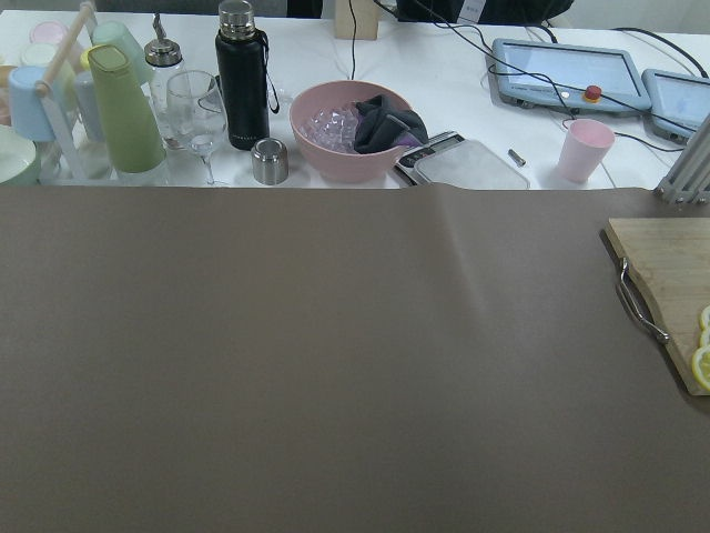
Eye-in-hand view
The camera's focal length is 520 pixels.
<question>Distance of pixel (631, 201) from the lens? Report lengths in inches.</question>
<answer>27.6 in</answer>
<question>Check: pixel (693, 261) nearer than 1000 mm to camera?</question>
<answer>yes</answer>
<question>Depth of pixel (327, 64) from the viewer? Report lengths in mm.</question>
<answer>1068 mm</answer>
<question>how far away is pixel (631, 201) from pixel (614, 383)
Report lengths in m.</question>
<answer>0.293 m</answer>
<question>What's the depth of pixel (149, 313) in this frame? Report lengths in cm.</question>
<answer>54.1 cm</answer>
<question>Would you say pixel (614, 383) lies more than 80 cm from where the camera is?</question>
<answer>no</answer>
